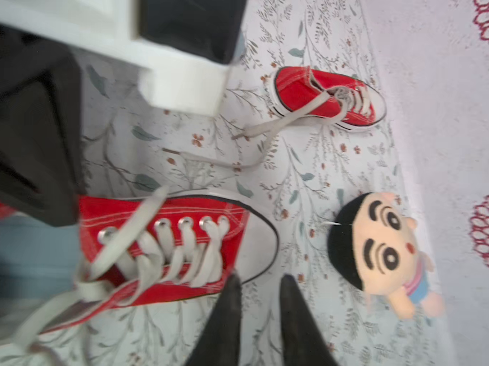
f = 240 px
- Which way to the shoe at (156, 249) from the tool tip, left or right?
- left
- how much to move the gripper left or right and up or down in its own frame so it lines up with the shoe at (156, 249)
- left 0.066 m and down 0.030 m
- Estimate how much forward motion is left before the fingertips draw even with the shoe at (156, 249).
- 0.046 m
